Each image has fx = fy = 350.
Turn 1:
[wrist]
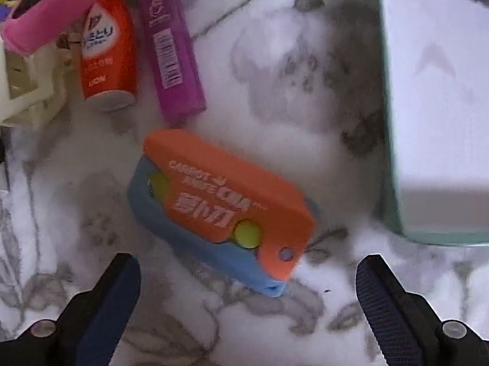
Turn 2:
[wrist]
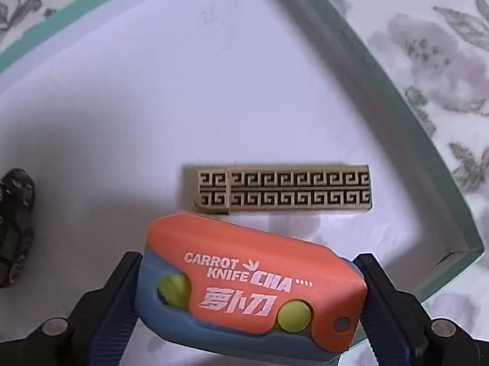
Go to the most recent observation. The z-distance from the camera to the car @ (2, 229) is 14.9 cm.
